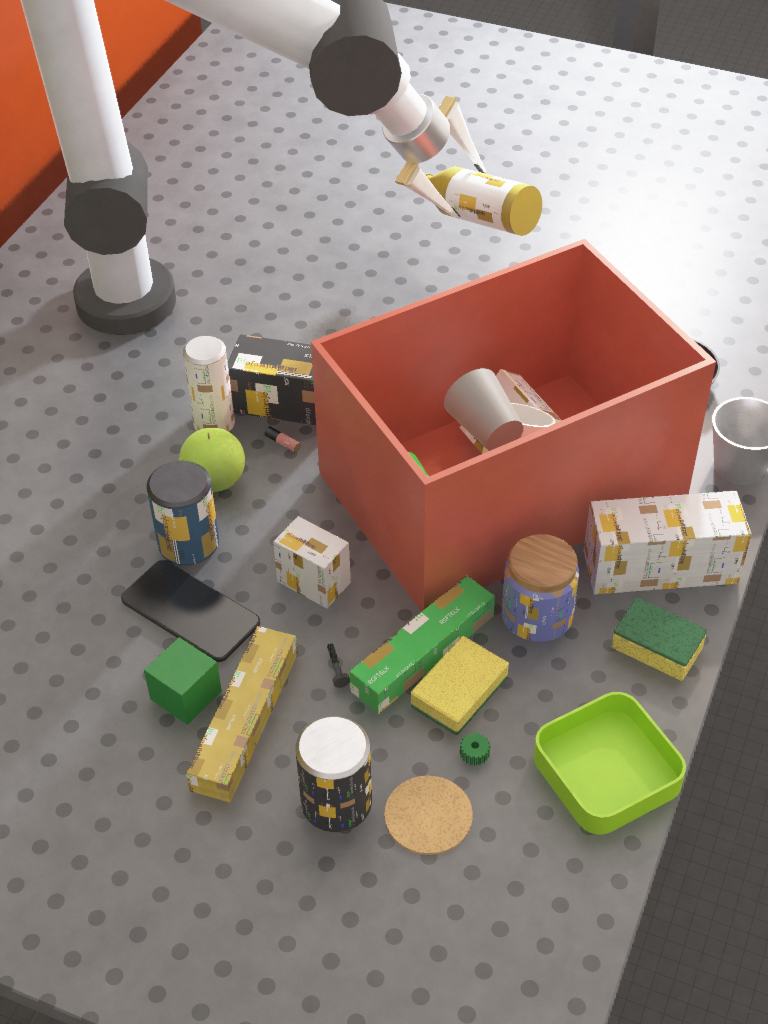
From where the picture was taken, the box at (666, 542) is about 1.7 m away.
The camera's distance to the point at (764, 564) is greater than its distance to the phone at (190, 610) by 1.2 m.
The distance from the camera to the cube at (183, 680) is 1.6 m.
